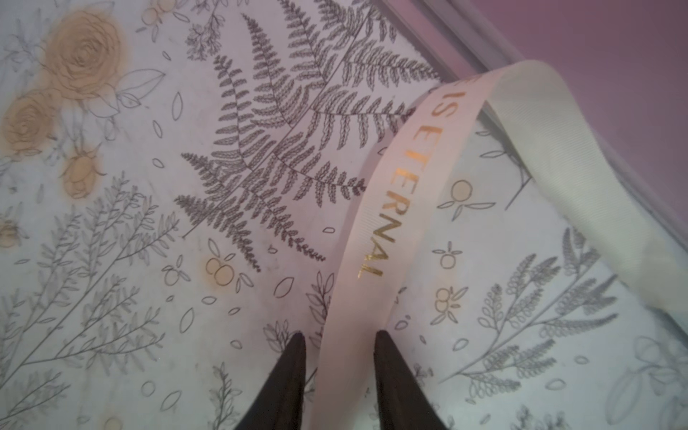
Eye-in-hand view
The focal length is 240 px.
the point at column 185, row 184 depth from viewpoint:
4.3 inches
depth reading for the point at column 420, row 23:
4.2 inches
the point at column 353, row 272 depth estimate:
3.7 inches
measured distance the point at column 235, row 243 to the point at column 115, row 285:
2.3 inches
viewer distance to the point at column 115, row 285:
4.3 inches
